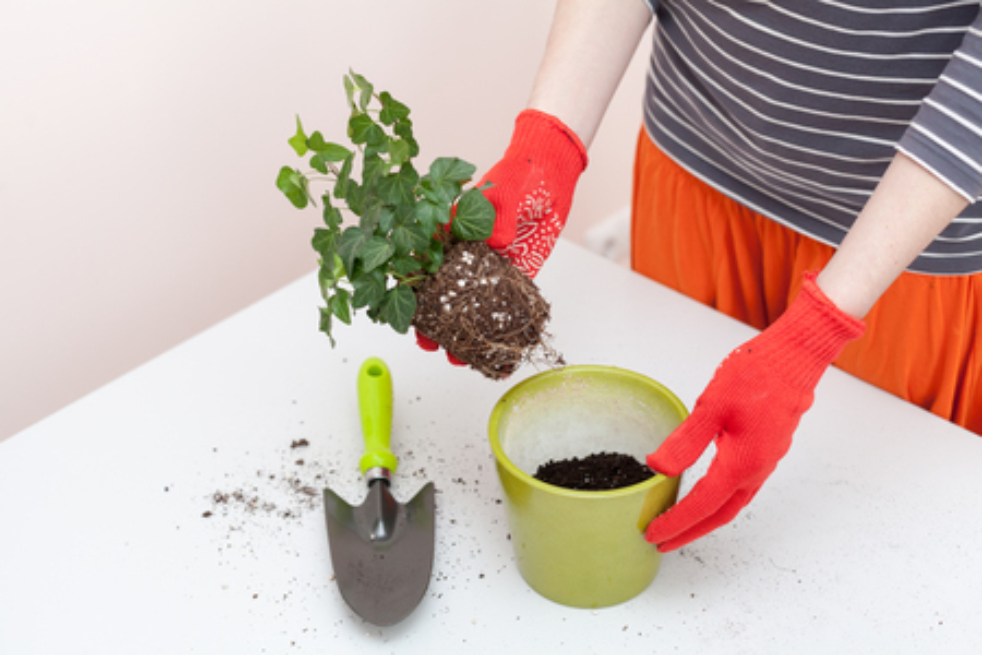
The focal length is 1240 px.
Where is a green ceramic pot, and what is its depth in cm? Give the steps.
Pixel: (583, 520)
Opposite edges: (581, 367), (585, 605)
Apparent size = sqrt((585 - 581)^2 + (605 - 367)^2) = 238 px
True size: about 16.4 cm
Distance = focal length * true size / apparent size = 1240 * 16.4 / 238 = 85.4 cm
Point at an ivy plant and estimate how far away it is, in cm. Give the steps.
Pixel: (380, 210)
Opposite edges: (363, 77), (398, 330)
Apparent size = sqrt((398 - 363)^2 + (330 - 77)^2) = 255 px
True size: about 17.3 cm
Distance = focal length * true size / apparent size = 1240 * 17.3 / 255 = 84.1 cm
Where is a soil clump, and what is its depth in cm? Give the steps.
Pixel: (485, 313)
Opposite edges: (437, 274), (559, 365)
Apparent size = sqrt((559 - 437)^2 + (365 - 274)^2) = 152 px
True size: about 10.6 cm
Distance = focal length * true size / apparent size = 1240 * 10.6 / 152 = 86.5 cm
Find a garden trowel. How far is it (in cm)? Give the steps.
Pixel: (380, 520)
Opposite edges: (374, 359), (385, 625)
Apparent size = sqrt((385 - 374)^2 + (625 - 359)^2) = 266 px
True size: about 19.2 cm
Distance = focal length * true size / apparent size = 1240 * 19.2 / 266 = 89.5 cm
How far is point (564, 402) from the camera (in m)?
0.904
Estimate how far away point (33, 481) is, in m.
0.968
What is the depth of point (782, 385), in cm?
81.0
